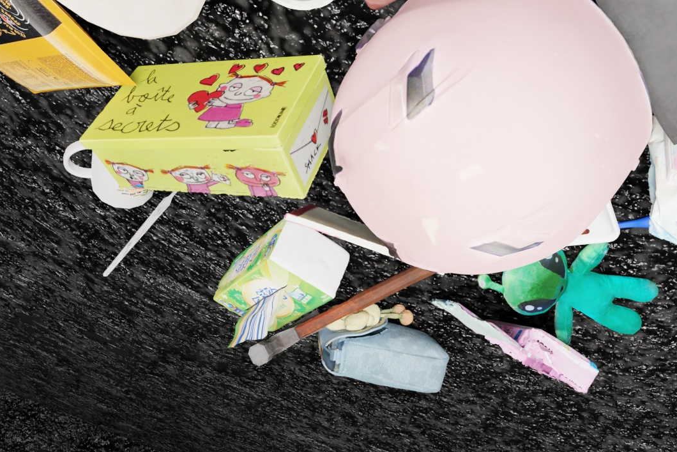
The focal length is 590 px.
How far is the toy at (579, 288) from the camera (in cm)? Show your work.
Edges: (479, 276), (658, 293)
Real size: about 20.1 cm
Size in the image = sqrt((658 - 479)^2 + (293 - 276)^2) = 180 px
Depth = focal length * real size / size in the image = 590 * 20.1 / 180 = 65.9 cm
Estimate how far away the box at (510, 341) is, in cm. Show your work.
Edges: (435, 299), (586, 392)
Real size: about 21.4 cm
Size in the image = sqrt((586 - 435)^2 + (392 - 299)^2) = 177 px
Depth = focal length * real size / size in the image = 590 * 21.4 / 177 = 71.3 cm
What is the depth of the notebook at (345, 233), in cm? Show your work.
Edges: (285, 214), (393, 253)
Real size: about 12.2 cm
Size in the image = sqrt((393 - 285)^2 + (253 - 214)^2) = 115 px
Depth = focal length * real size / size in the image = 590 * 12.2 / 115 = 62.6 cm
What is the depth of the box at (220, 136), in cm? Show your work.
Edges: (78, 139), (326, 152)
Real size: about 24.1 cm
Size in the image = sqrt((326 - 78)^2 + (152 - 139)^2) = 248 px
Depth = focal length * real size / size in the image = 590 * 24.1 / 248 = 57.3 cm
